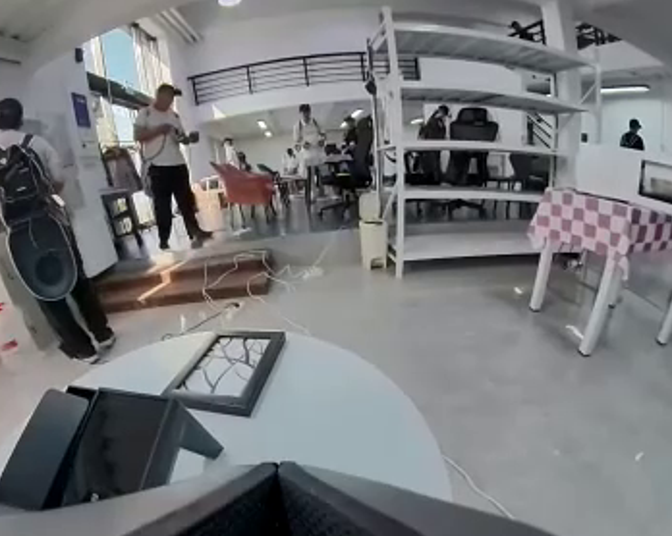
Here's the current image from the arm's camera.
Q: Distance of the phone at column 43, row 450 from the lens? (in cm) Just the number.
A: 10.8
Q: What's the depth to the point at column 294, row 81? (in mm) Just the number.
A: 5597
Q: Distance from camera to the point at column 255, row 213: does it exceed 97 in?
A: Yes
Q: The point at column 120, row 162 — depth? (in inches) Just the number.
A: 132.2
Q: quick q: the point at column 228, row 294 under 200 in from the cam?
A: Yes
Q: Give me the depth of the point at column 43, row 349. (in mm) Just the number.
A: 1491
